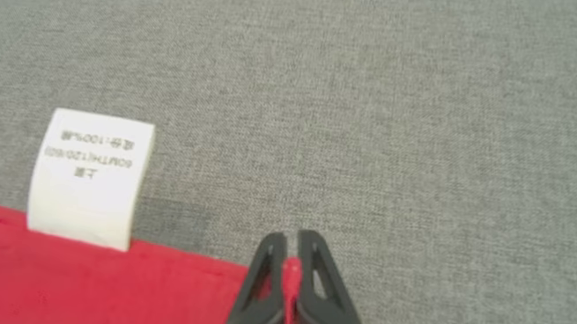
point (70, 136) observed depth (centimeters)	11
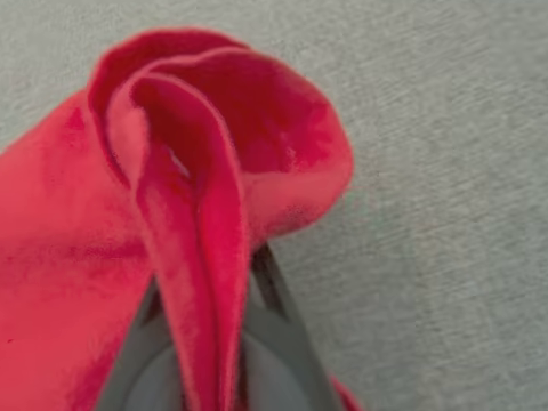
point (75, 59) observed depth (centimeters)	26
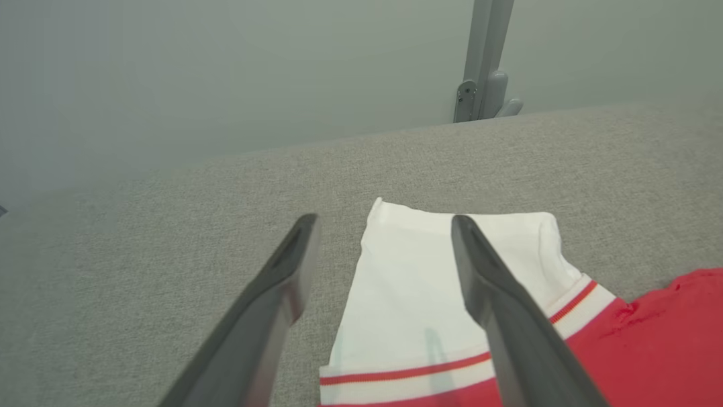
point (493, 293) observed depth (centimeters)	7
